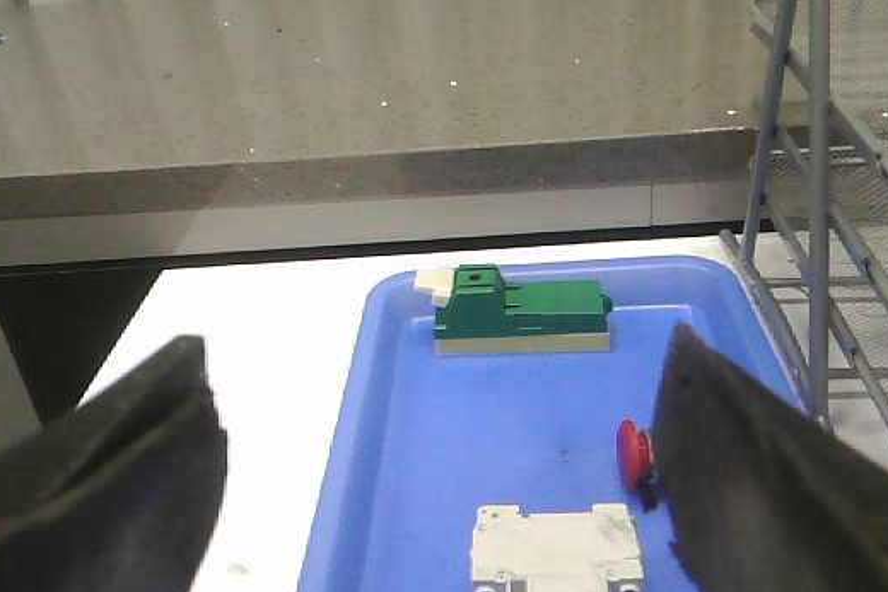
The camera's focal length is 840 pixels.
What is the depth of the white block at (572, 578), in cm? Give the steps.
Real span ≈ 7.5 cm
Edges: (472, 580), (643, 577)
Apparent span = sqrt((643 - 472)^2 + (580 - 577)^2) = 171 px
Depth = focal length * real span / apparent span = 840 * 7.5 / 171 = 36.8 cm
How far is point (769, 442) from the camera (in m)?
0.085
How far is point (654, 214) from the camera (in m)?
0.695
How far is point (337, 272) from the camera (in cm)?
69.7
